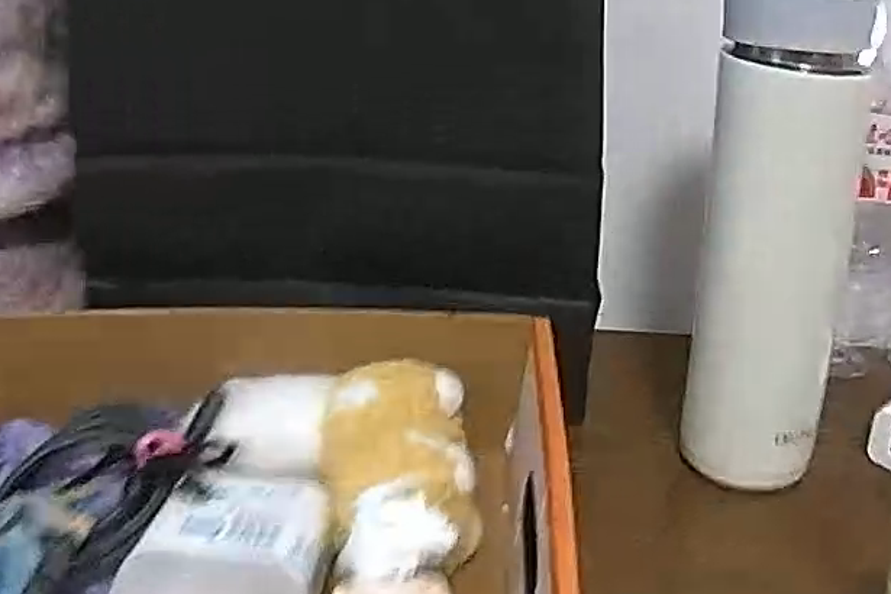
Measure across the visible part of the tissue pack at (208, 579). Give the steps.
Physical size ~ 6.8 cm
Edge pixels: (118, 571), (320, 590)
Apparent size = sqrt((320 - 118)**2 + (590 - 571)**2) = 203 px
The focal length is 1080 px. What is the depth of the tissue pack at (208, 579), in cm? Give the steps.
Depth = focal length * physical size / apparent size = 1080 * 6.8 / 203 = 36.2 cm
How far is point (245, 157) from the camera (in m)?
0.48
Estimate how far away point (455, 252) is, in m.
0.48
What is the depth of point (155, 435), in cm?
41.2
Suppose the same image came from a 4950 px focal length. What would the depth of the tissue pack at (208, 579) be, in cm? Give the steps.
Depth = focal length * physical size / apparent size = 4950 * 6.8 / 203 = 165.8 cm
